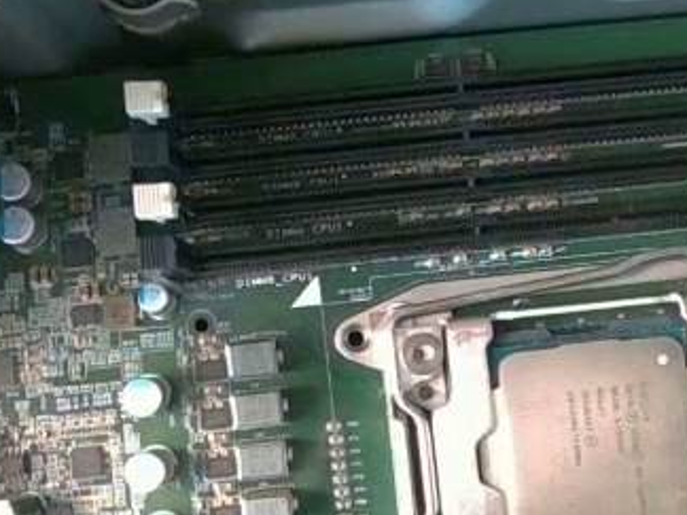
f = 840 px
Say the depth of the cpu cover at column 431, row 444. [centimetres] 16.9 cm
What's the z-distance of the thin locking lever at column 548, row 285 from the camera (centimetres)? 17.5 cm
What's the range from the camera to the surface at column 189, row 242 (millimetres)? 178 mm
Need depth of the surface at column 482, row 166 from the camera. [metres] 0.180 m
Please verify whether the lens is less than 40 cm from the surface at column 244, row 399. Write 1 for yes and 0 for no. 1
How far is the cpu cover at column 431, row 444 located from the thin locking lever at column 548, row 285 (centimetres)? 4.2 cm
